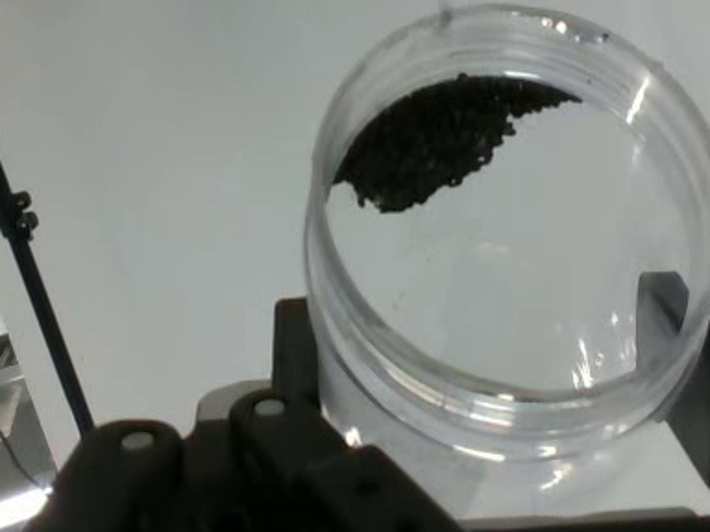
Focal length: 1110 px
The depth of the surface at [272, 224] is 1.198m.
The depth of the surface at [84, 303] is 1.214m.
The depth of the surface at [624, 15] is 1.159m.
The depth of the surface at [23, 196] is 0.944m.
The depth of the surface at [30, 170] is 1.171m.
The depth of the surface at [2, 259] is 1.136m.
